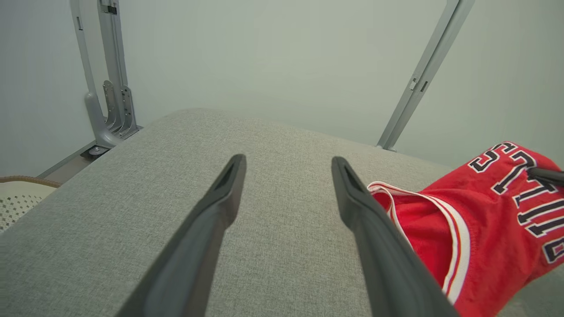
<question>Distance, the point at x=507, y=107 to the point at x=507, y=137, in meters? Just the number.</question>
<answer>0.117</answer>
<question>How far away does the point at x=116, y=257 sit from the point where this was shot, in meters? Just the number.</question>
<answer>0.188</answer>
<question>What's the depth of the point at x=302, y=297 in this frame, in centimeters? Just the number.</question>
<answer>19.3</answer>
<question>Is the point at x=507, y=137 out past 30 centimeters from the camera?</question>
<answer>Yes.</answer>
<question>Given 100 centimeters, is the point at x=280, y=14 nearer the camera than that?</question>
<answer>Yes.</answer>
